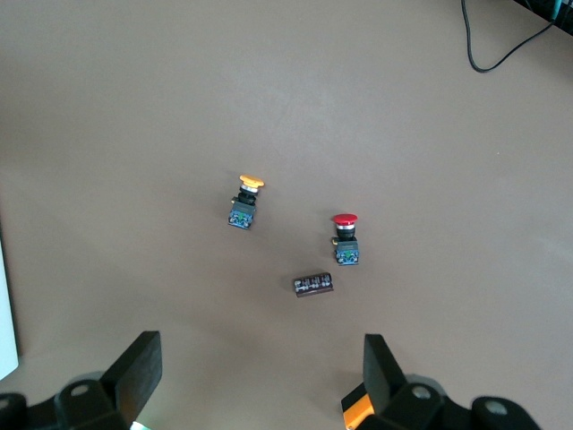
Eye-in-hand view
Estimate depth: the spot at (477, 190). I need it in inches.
22.0 inches
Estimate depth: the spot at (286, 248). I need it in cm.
57.8 centimetres
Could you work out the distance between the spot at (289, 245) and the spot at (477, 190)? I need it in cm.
31.8 centimetres
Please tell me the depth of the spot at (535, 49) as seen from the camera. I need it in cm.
52.3 centimetres
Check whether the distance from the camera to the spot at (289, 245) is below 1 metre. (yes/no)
Yes
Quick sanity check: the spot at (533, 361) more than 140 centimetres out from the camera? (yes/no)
No
